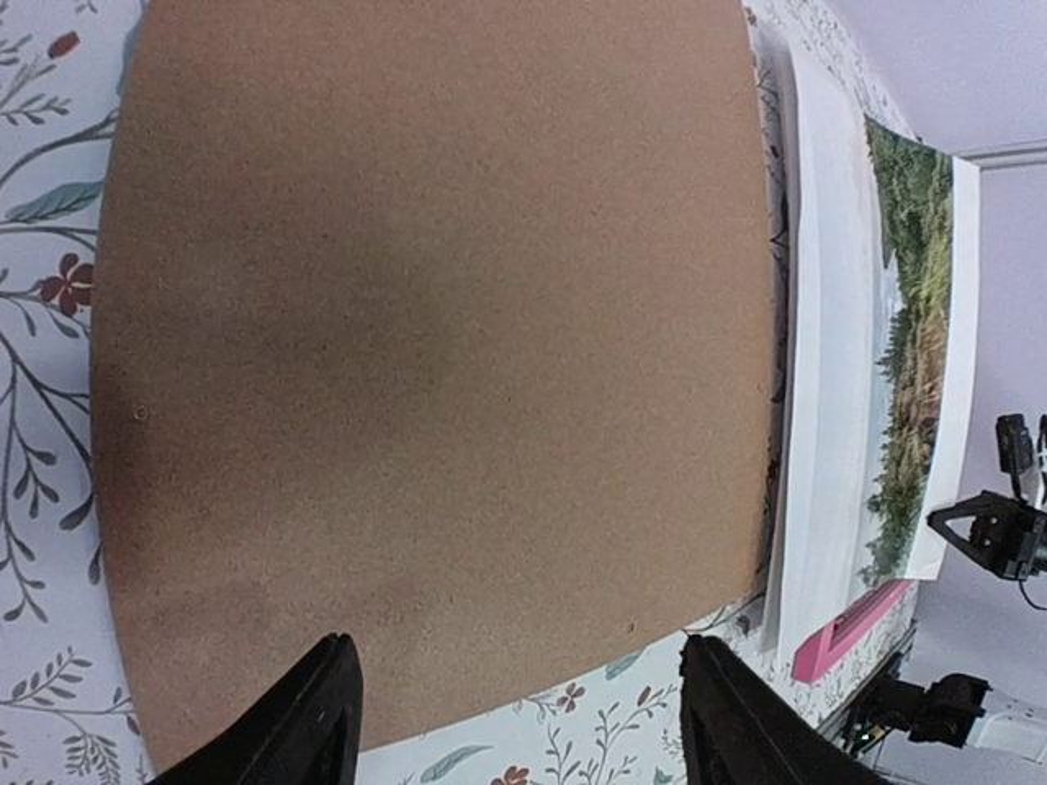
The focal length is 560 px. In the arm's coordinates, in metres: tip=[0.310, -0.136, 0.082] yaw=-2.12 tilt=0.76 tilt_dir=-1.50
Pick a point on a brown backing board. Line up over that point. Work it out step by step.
Brown backing board: at (431, 372)
Spot straight below the gripper: (362, 556)
Offset right in the image ≈ 0.024 m
Offset up in the image ≈ 0.053 m
Image right, in the arm's axes = (cos(yaw), sin(yaw)) = (cos(-2.12), sin(-2.12)) = (-0.522, -0.853)
Image up, in the arm's axes = (-sin(yaw), cos(yaw)) = (0.853, -0.522)
Move = offset right × image right + offset up × image up = 0.024 × (-0.522, -0.853) + 0.053 × (0.853, -0.522) = (0.033, -0.048) m
Goal = tip + move = (0.310, -0.136) + (0.033, -0.048) = (0.343, -0.184) m
Distance to move = √(0.033² + (-0.048)²) = 0.058 m
Lined up to begin with (within 0.02 m)? 0.058 ≥ 0.02, so no
